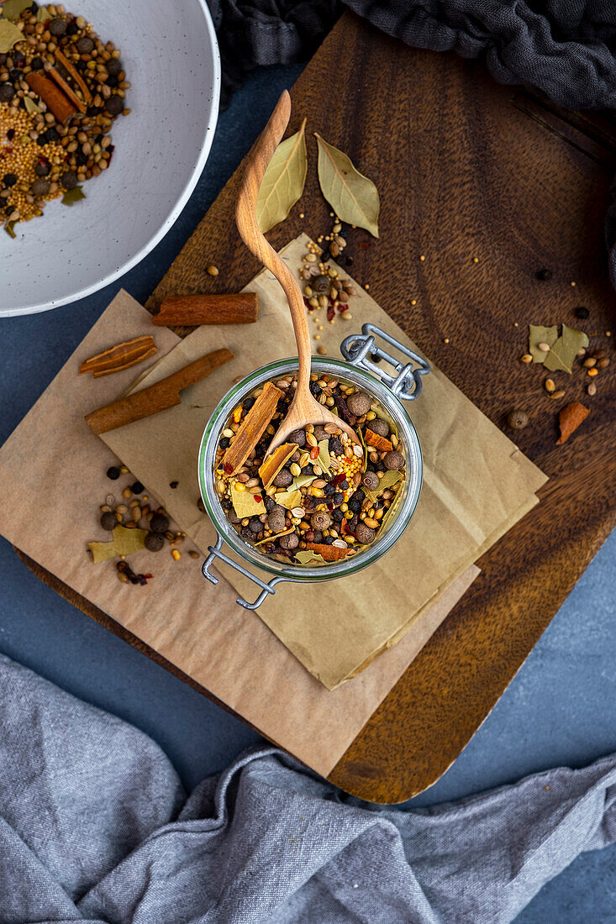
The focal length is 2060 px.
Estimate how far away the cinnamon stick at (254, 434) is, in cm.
81.7
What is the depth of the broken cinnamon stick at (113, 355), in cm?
84.5
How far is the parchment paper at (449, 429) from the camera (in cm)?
84.4
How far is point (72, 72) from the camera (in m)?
0.855
